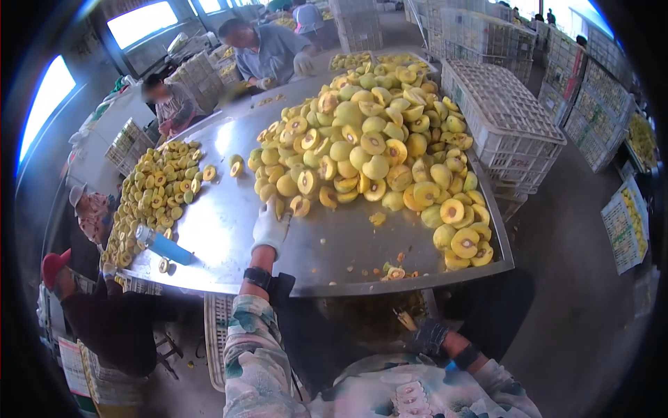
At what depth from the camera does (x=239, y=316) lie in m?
0.310

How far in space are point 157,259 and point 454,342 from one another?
107.9cm

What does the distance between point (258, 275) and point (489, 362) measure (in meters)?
0.497

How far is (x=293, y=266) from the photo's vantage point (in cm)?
53.0

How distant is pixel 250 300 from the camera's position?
1.093 feet

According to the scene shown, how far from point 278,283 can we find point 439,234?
1.222 ft

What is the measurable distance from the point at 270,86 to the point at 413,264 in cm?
119.5

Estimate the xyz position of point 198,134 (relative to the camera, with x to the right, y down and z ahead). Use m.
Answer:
(-0.946, -0.540, 1.110)

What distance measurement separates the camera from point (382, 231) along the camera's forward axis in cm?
52.9

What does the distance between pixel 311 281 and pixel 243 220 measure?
319mm

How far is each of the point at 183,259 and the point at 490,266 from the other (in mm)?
911

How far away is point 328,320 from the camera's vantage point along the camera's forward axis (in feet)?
1.925

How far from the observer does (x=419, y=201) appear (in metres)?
0.477

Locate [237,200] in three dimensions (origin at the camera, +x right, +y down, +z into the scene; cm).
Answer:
(-36.6, -5.3, 69.1)

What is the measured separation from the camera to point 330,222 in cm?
58.4

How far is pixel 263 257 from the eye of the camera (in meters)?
0.405

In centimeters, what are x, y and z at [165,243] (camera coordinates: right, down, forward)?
(-61.2, 9.7, 55.4)

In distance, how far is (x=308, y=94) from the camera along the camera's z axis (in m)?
0.924
